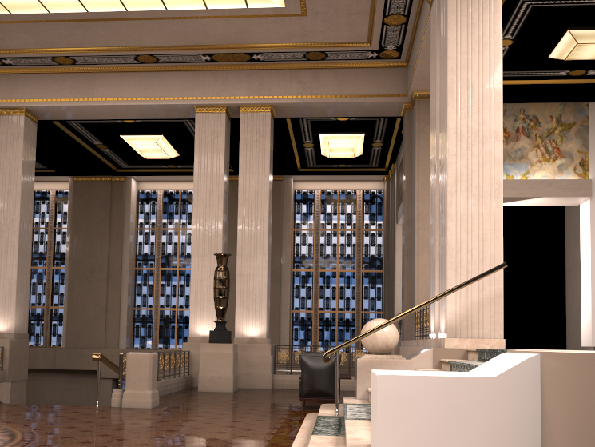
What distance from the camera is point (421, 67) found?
1404 centimetres

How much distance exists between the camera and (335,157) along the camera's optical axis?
69.6 feet

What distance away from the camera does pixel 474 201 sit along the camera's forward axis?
9107 millimetres

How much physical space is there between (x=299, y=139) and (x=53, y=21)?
287 inches

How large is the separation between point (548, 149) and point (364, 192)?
8215 millimetres

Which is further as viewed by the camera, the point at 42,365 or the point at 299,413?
the point at 42,365

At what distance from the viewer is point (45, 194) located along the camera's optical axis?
942 inches

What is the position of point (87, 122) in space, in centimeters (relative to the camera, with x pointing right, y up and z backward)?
(-537, 256, -1814)

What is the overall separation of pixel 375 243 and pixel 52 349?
1098 cm

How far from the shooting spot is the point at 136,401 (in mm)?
10031

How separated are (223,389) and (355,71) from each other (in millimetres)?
7575

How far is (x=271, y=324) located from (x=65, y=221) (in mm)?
7946

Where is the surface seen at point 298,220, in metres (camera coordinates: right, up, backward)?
(0.02, 0.09, -23.25)

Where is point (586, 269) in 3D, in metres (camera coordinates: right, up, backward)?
(6.28, -1.02, -15.50)

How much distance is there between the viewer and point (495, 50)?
9424mm

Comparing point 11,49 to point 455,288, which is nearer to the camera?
point 455,288

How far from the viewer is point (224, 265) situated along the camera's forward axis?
14342 millimetres

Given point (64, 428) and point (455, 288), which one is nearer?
point (64, 428)

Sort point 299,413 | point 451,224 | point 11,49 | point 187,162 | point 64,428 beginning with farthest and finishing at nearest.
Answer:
1. point 187,162
2. point 11,49
3. point 299,413
4. point 451,224
5. point 64,428

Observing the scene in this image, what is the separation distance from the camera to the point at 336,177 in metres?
22.9

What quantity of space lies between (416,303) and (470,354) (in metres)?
6.07

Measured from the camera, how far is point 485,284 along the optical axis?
29.3 ft

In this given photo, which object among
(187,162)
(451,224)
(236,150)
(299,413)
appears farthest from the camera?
(187,162)
